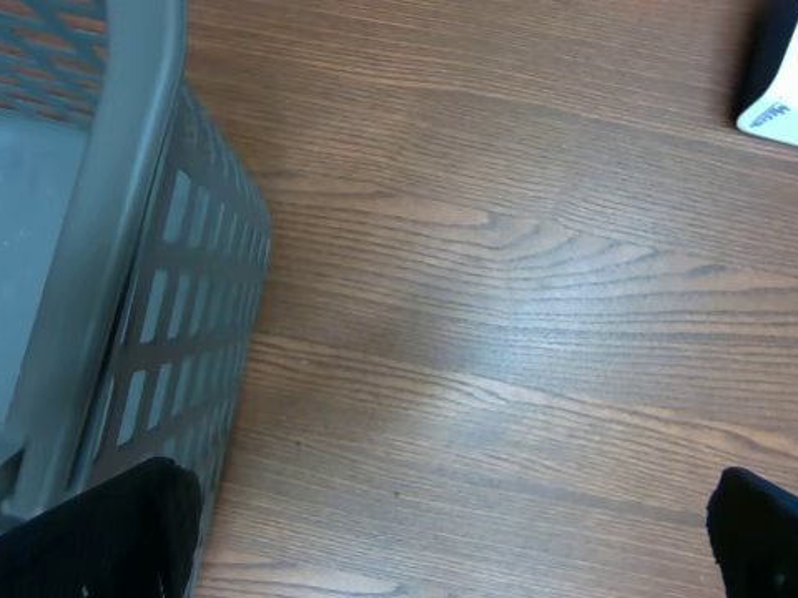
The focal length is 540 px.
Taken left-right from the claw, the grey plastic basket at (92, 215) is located 76 mm to the left.
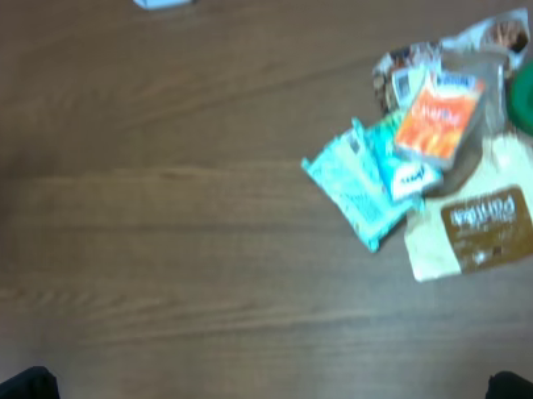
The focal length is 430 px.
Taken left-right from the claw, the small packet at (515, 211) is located 195 mm to the right.
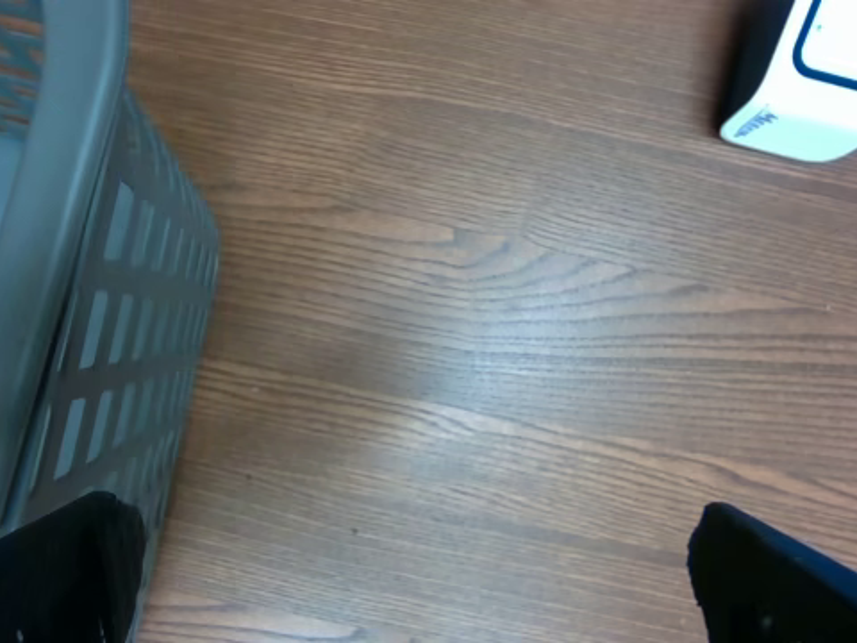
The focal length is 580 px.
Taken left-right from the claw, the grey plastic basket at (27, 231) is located 76 mm to the left.
